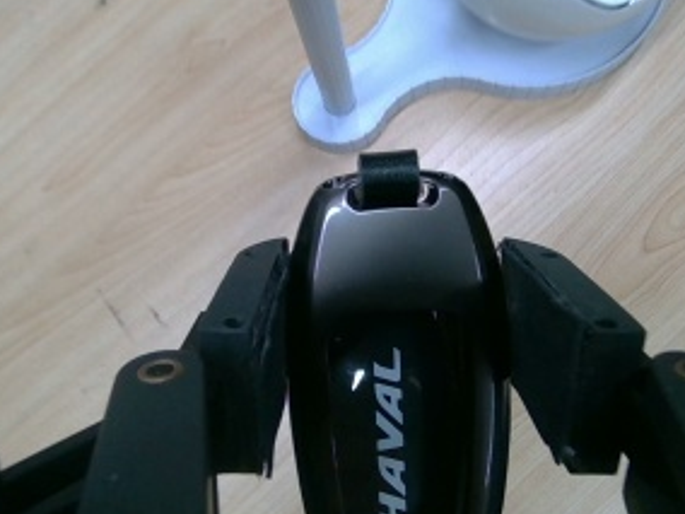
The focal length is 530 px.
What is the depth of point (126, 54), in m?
0.353
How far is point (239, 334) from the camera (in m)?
0.071
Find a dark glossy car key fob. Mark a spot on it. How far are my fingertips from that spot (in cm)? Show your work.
Where the fingertips would meet: at (385, 286), depth ≈ 11.4 cm
Dark glossy car key fob: at (394, 317), depth ≈ 8.9 cm
Ahead = object depth - fingertip depth = 8.9 - 11.4 = -2.5 cm
Right of the fingertips ≈ 0.0 cm
Down from the fingertips ≈ 0.4 cm
Total distance = √(ahead² + right² + down²) = √((-2.5)² + 0.0² + 0.4²) = 2.5 cm
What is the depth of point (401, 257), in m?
0.091
